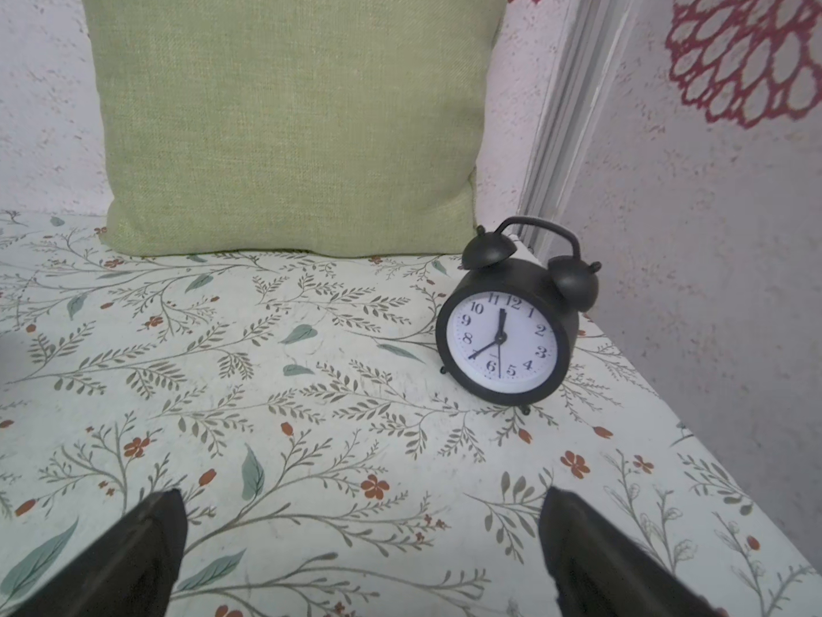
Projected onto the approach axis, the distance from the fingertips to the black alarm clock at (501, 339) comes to 15.4 centimeters.
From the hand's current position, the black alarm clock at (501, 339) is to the right.
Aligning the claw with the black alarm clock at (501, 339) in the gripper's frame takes 9.1 centimeters to the right and 5.0 centimeters down.
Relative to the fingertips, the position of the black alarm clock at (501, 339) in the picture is higher.
